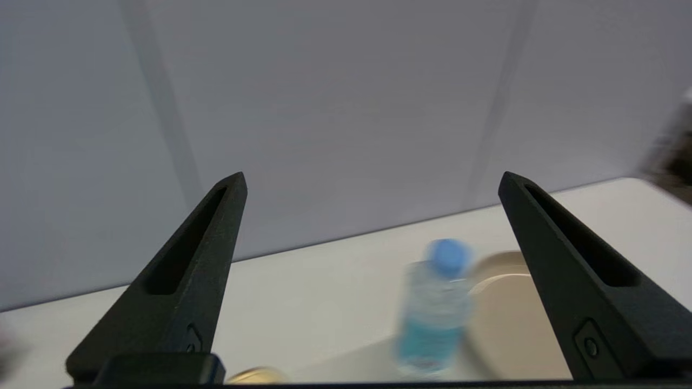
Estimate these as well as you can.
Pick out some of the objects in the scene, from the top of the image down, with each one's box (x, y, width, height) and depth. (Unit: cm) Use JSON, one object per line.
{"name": "clear plastic bottle", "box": [396, 239, 75, 138], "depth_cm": 29.4}
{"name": "beige round plate", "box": [468, 251, 103, 129], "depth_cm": 42.2}

